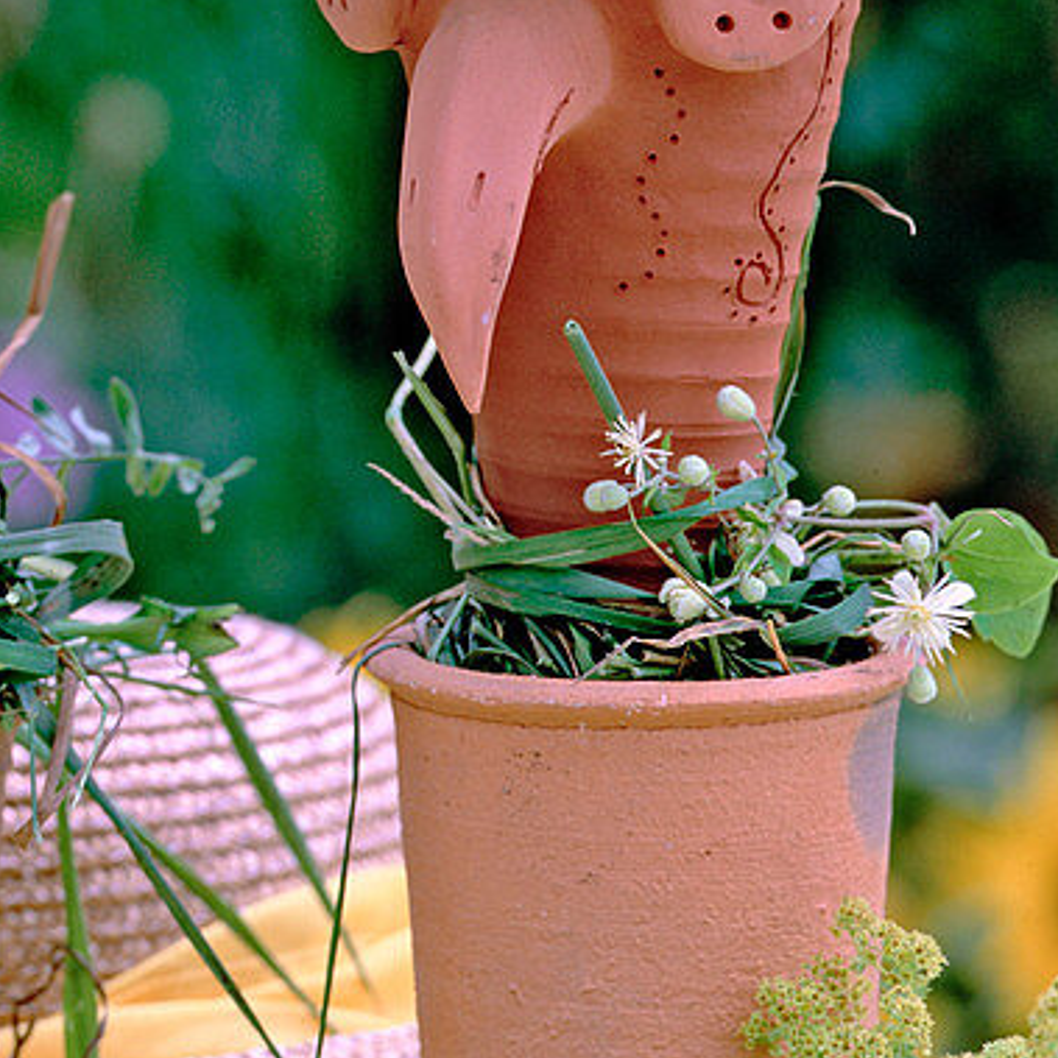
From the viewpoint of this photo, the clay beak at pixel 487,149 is one hundred twenty-one centimetres away.
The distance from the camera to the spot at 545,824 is one hundred twenty centimetres.
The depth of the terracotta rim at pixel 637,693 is one hundred twenty centimetres.
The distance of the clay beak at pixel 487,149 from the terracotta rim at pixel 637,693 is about thirteen centimetres.
